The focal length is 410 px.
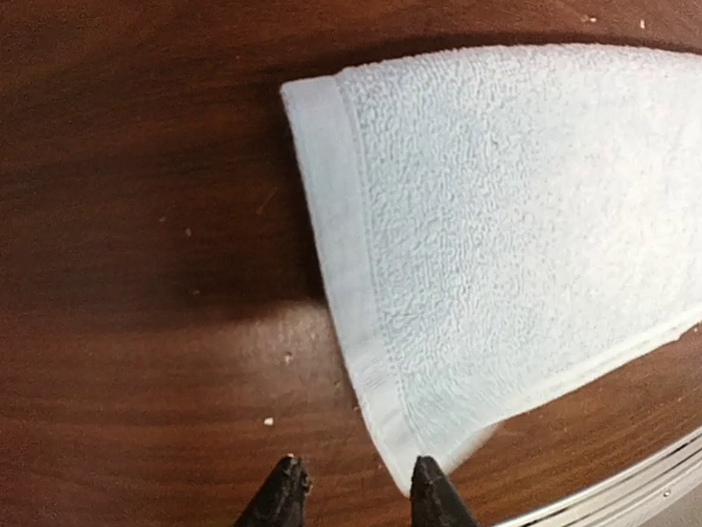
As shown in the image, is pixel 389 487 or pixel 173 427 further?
pixel 389 487

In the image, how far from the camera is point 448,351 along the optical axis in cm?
15.6

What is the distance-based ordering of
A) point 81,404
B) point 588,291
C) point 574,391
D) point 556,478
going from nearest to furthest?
1. point 81,404
2. point 588,291
3. point 574,391
4. point 556,478

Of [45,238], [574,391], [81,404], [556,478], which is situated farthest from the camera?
[556,478]

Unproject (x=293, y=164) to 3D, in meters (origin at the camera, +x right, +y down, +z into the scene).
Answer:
(-0.018, -0.031, 0.122)

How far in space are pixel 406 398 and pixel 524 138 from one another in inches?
4.39

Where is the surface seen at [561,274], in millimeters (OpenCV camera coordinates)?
(90, 5, 157)

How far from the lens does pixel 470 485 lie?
19.1 centimetres

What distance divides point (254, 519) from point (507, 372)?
0.135 metres

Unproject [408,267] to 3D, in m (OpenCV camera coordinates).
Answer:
(0.020, 0.001, 0.140)

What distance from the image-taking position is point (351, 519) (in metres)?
0.181

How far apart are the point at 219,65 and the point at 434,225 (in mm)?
87

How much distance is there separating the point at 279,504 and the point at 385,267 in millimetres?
85

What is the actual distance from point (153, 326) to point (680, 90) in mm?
256

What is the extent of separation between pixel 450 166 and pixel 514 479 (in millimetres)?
183

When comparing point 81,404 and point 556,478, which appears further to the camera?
point 556,478

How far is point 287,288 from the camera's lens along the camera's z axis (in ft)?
0.440

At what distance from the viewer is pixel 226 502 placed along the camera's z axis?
0.529 feet

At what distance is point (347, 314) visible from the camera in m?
0.141

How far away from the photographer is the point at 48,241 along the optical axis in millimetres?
111

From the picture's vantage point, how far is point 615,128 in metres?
0.140

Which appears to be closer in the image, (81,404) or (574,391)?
(81,404)

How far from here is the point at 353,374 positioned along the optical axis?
5.89 inches
